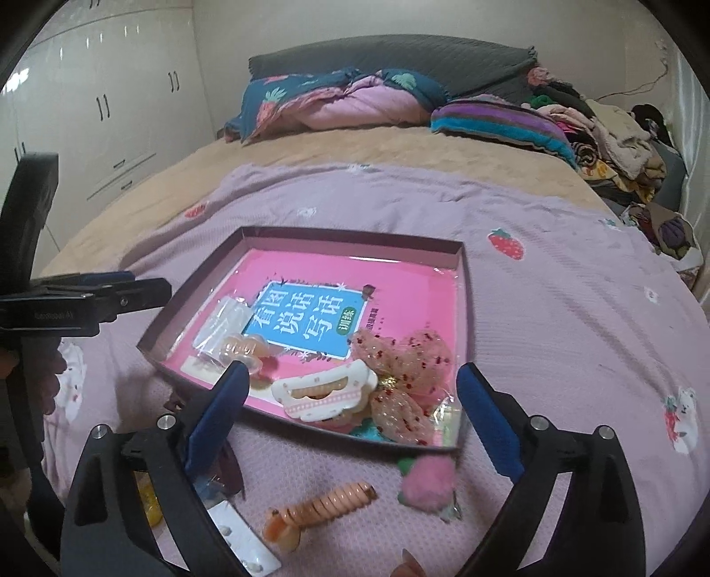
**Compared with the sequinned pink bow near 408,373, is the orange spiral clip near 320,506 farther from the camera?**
no

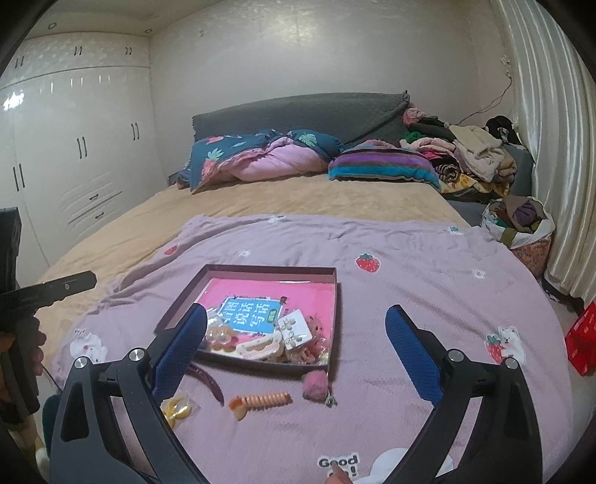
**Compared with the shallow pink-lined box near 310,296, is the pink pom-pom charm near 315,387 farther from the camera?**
no

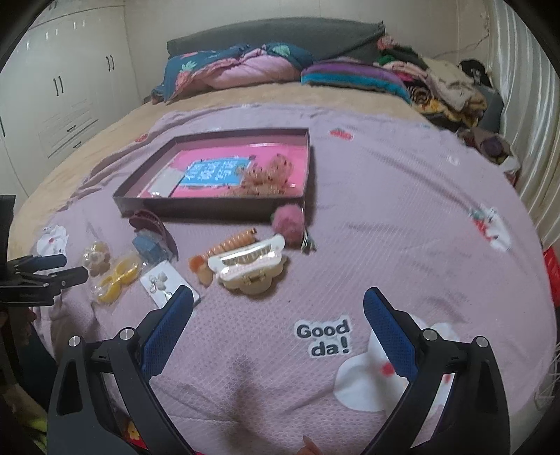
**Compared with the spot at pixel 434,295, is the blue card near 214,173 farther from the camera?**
yes

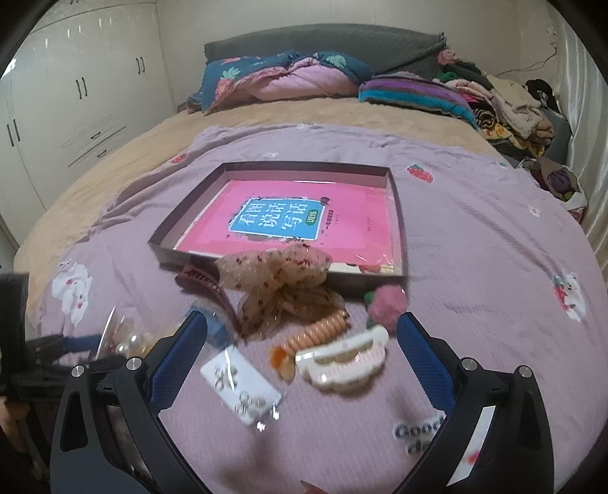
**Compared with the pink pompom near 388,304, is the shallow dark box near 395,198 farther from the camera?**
yes

